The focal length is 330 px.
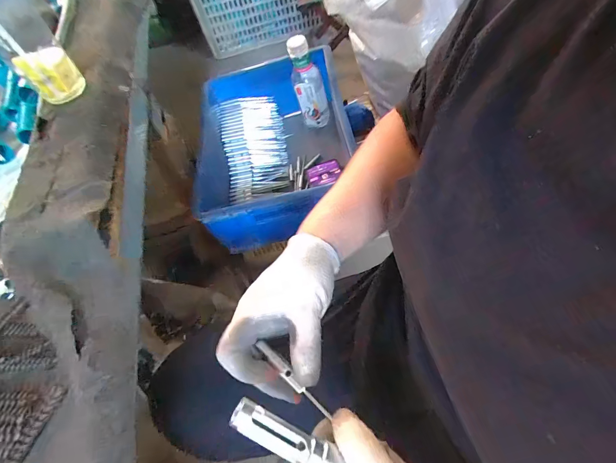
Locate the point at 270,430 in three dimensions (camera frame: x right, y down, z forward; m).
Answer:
(-0.023, 0.125, 0.210)

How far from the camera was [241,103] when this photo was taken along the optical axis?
0.856 m

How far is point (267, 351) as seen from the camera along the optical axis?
26.2 centimetres

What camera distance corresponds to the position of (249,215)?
0.575 meters

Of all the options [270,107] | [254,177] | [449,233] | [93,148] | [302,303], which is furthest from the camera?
[270,107]

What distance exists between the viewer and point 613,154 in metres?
0.155

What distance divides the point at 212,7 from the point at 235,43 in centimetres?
22.4

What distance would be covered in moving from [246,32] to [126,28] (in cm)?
152.0

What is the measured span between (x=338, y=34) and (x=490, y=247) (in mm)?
1635

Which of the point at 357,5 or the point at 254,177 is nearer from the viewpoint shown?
the point at 357,5

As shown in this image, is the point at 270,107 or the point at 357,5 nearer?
the point at 357,5

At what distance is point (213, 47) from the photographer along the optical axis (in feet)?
7.110

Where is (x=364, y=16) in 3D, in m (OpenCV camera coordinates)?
(0.088, -0.336, 0.524)

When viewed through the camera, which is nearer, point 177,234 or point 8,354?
point 8,354

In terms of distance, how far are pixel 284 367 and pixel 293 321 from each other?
1.50 inches

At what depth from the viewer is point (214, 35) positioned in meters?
2.123

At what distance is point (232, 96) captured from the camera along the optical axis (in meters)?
0.839

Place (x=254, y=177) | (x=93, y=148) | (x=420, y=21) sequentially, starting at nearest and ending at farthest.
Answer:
(x=93, y=148) → (x=420, y=21) → (x=254, y=177)

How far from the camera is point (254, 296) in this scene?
0.269 metres

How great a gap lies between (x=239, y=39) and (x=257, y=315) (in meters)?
2.332

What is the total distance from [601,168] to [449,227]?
8.0 centimetres

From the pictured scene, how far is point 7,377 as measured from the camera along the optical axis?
0.286m

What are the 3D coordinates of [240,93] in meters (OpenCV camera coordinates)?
(-0.170, -0.346, 0.840)
